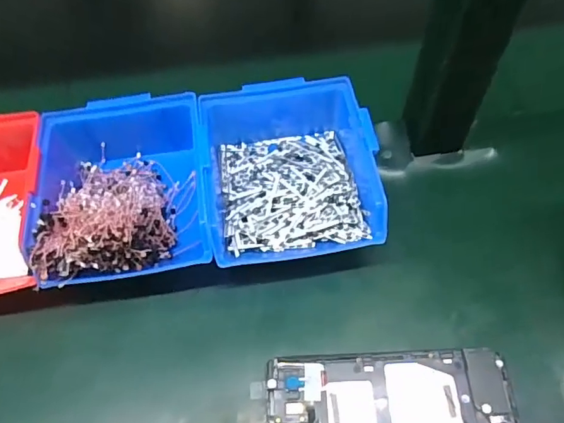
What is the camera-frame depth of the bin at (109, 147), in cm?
36.1
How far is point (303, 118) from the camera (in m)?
0.339
